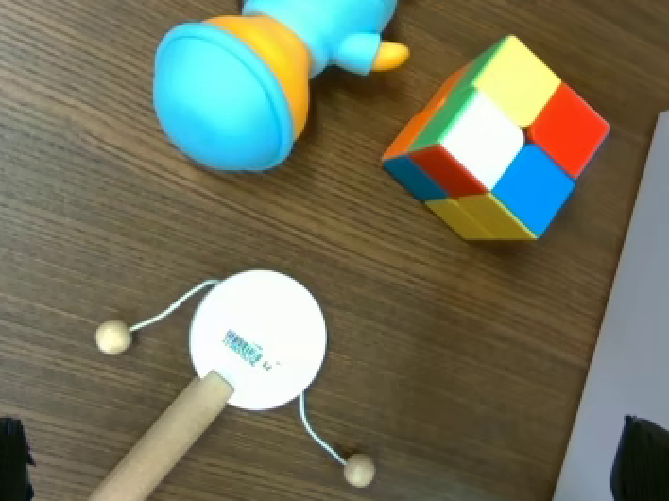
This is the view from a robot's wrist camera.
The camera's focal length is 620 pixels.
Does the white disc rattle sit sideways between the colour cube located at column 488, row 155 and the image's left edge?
Yes
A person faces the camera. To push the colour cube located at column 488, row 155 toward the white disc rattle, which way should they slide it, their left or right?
Right
